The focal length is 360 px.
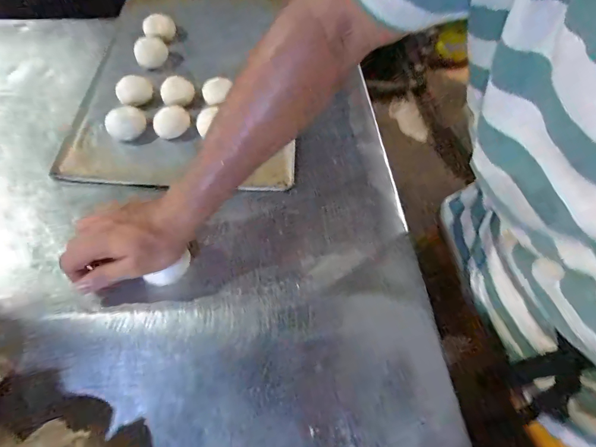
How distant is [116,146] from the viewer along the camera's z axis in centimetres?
49.6

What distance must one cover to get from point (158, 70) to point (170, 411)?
0.499 meters

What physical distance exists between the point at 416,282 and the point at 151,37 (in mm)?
548

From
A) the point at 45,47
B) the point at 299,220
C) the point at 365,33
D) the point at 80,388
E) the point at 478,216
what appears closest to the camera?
the point at 365,33

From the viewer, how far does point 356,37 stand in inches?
11.80

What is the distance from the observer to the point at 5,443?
30.9 cm

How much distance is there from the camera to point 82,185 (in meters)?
0.469

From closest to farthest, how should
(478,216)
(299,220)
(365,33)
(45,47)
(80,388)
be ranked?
(365,33) → (80,388) → (299,220) → (478,216) → (45,47)

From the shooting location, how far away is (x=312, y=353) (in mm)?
385

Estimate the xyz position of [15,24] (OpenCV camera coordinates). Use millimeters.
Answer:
(-514, -361, 615)

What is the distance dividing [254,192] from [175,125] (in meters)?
0.165

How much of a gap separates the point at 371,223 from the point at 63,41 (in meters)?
0.602

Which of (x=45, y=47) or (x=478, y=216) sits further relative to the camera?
(x=45, y=47)

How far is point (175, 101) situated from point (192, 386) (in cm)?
38.6

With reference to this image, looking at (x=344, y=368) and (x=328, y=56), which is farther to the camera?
(x=344, y=368)

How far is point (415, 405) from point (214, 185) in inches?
11.41

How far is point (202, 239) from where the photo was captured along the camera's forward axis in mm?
439

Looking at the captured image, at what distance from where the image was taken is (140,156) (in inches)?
19.56

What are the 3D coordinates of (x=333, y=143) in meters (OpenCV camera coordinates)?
(0.049, -0.114, 0.509)

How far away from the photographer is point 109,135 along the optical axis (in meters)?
0.494

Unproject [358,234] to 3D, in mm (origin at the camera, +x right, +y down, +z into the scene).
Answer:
(73, 12, 454)

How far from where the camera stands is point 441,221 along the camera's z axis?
615mm

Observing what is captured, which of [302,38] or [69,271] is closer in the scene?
[302,38]
